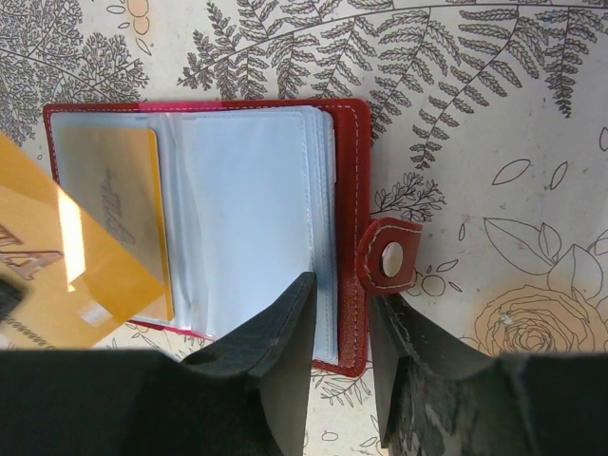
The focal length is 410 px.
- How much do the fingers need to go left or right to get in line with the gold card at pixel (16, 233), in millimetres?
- 113 mm to the left.
